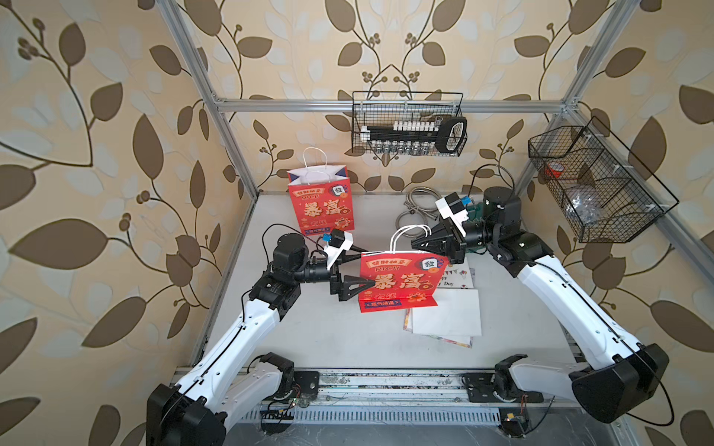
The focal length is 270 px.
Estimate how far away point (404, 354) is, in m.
0.830
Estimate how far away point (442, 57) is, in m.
0.830
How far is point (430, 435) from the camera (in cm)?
69.3
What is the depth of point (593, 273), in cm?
84.9
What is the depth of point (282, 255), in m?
0.545
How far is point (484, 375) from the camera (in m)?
0.767
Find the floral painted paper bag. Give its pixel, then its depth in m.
(466, 341), 0.832 m
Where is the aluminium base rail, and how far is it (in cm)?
(350, 397), 74.0 cm
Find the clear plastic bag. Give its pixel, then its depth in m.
(584, 207), 0.713 m
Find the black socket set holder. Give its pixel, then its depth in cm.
(449, 135), 85.2 cm
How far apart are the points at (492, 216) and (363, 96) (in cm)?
61.4
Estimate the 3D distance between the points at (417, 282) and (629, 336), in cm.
40.1
